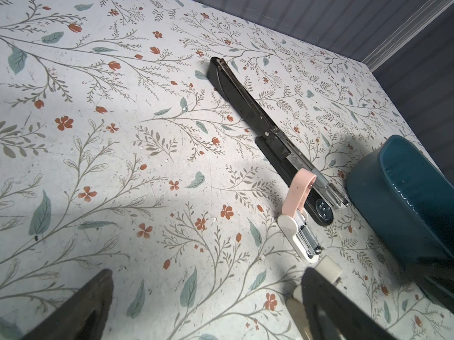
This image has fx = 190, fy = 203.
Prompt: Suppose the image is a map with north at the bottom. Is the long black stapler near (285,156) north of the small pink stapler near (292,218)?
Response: no

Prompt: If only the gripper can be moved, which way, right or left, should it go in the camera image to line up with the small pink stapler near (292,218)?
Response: right

